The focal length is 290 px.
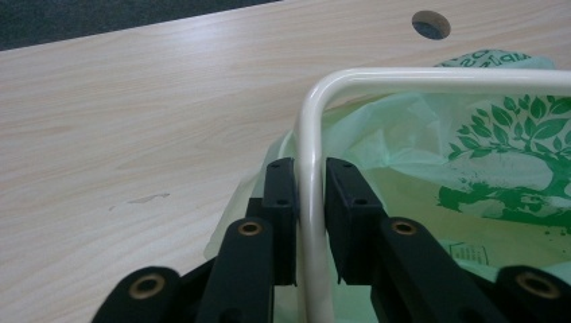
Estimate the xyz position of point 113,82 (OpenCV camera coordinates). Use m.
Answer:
(-0.178, -0.082, 0.301)

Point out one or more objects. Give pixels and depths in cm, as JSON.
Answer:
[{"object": "green tree", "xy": [519, 154], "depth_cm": 12.4}]

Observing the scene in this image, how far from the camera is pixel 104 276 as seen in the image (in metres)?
0.230

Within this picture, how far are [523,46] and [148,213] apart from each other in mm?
472

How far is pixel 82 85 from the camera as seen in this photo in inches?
11.69

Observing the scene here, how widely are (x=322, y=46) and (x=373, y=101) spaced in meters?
0.245

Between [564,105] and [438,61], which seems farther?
[438,61]

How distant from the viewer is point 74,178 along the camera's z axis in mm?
259

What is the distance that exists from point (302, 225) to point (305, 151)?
0.080ft

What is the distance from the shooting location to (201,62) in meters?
0.319

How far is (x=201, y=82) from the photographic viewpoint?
0.308 m

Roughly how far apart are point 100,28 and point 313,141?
1378 millimetres

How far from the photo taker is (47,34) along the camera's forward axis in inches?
43.68

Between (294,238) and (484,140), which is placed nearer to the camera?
(294,238)

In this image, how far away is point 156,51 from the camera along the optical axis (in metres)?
0.320

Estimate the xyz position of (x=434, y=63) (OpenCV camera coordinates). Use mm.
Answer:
(175, -116, 342)

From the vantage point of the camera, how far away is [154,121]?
286 mm

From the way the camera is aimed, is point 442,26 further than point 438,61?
Yes
